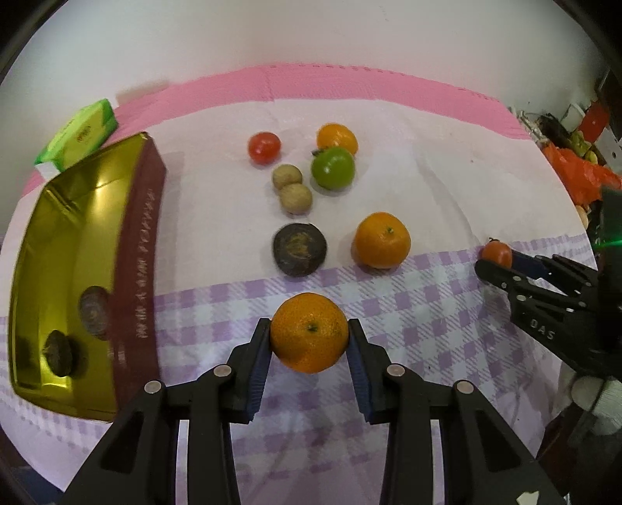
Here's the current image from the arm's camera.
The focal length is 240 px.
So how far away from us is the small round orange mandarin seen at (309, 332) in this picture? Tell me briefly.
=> Somewhere near 0.10 m.
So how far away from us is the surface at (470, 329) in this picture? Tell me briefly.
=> Somewhere near 0.16 m.
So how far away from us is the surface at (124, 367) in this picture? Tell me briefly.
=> Somewhere near 0.09 m.
